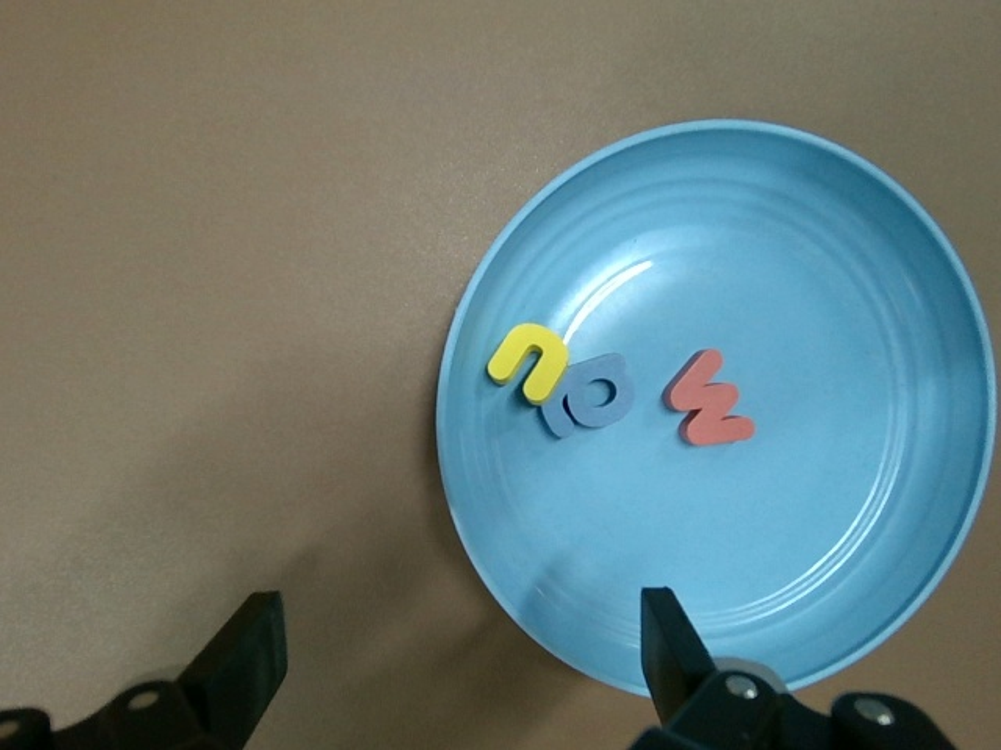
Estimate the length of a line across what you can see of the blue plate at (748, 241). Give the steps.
Physical size: about 18.6 cm
Edges: (705, 122), (726, 655)
Size in pixels = sqrt((726 - 705)^2 + (655 - 122)^2) = 533 px
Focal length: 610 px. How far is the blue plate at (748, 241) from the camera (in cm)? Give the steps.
Distance from the camera = focal length * physical size / size in pixels = 610 * 18.6 / 533 = 21.3 cm
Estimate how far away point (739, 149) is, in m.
0.204
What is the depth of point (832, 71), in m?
0.226
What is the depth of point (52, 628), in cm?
20.5
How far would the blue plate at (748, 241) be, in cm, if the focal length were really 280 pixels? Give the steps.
Distance from the camera = focal length * physical size / size in pixels = 280 * 18.6 / 533 = 9.8 cm
